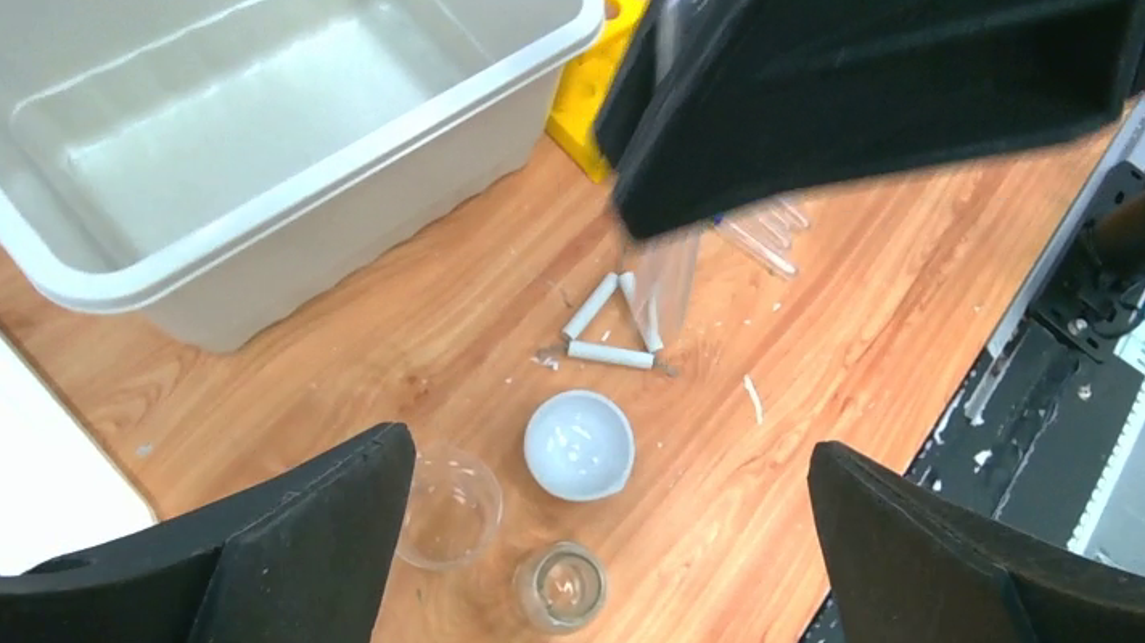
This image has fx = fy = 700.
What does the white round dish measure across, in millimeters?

66 mm.

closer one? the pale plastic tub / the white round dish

The pale plastic tub.

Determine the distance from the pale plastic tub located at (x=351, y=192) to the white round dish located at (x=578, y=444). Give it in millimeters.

185 mm.

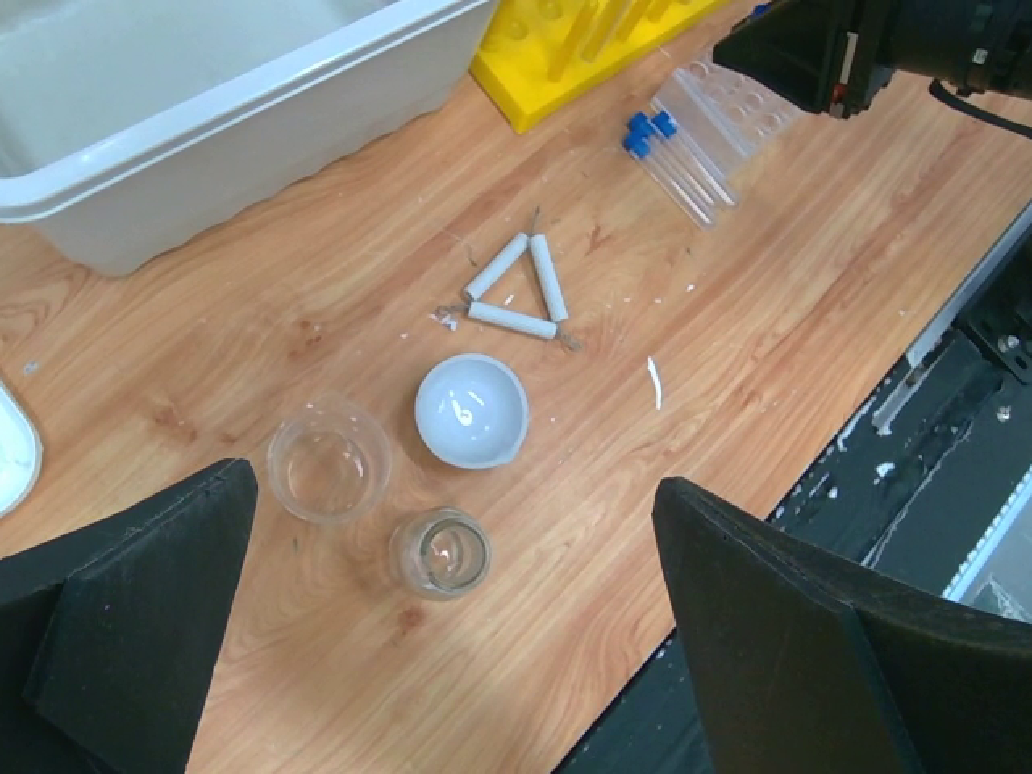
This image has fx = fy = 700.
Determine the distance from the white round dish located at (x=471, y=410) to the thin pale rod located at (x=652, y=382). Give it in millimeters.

125 mm.

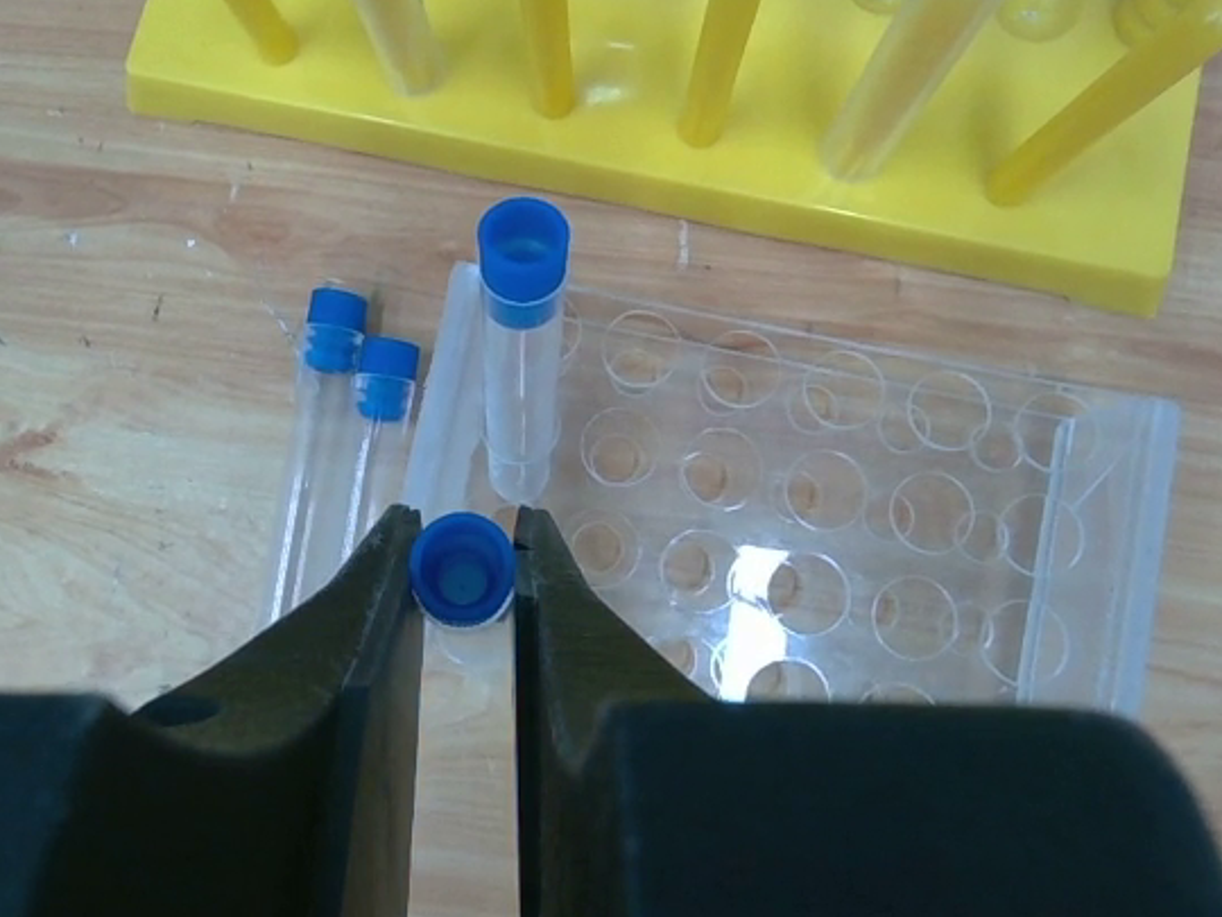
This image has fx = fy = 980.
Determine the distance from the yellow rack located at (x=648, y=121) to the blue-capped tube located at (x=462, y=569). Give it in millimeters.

125 mm.

